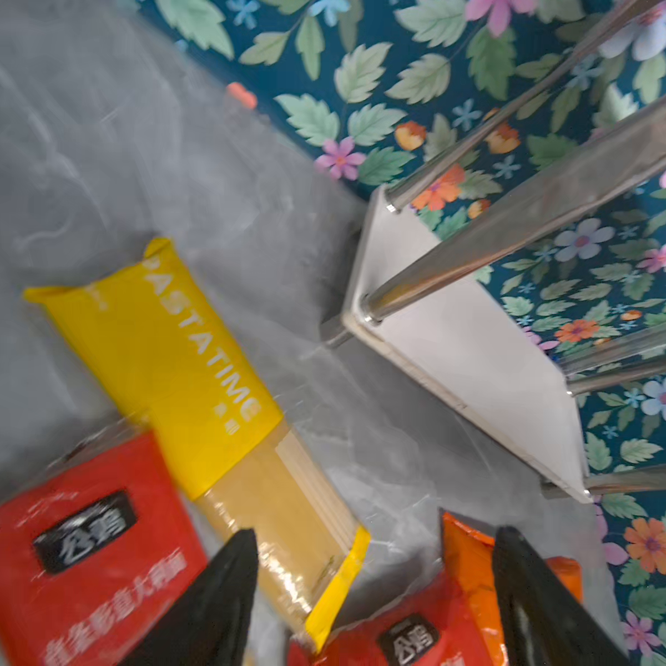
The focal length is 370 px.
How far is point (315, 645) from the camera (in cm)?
24.9
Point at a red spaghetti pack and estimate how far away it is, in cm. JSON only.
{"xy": [85, 556], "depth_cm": 18.2}
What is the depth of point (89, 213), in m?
0.261
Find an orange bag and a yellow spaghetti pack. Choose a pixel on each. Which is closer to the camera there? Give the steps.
Orange bag: at (465, 544), depth ≈ 38.7 cm
Yellow spaghetti pack: at (140, 324), depth ≈ 23.7 cm
Compare the depths: 23.7 < 38.7
Closer: yellow spaghetti pack
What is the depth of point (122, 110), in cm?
30.6
